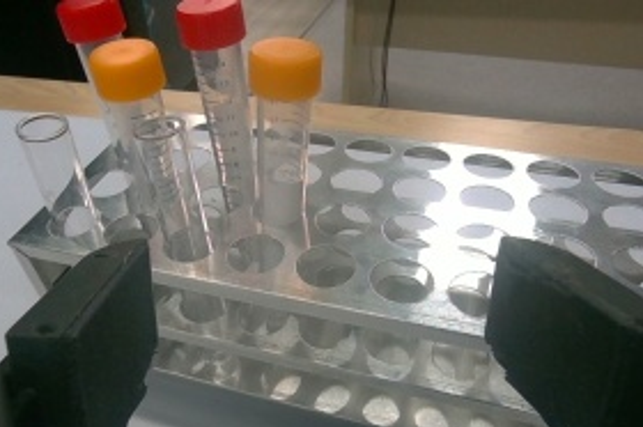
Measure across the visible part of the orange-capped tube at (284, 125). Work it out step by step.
Physical size ~ 5.8 cm
Edges: (284, 40), (284, 226)
Apparent size = 226 - 40 = 186 px
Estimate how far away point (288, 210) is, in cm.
16.8
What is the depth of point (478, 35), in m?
1.302
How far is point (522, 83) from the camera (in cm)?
198.3
